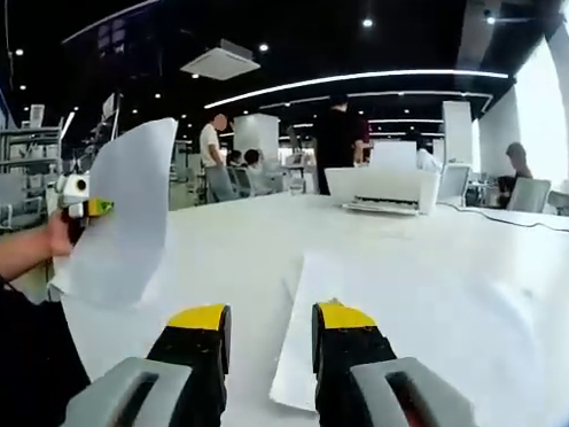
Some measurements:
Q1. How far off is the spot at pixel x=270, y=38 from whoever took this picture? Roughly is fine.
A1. About 112 inches

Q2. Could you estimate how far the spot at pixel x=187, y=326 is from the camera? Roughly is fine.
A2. About 3 inches

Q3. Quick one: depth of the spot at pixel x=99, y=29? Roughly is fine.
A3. About 22 inches

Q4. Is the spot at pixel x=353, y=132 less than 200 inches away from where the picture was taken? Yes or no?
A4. Yes

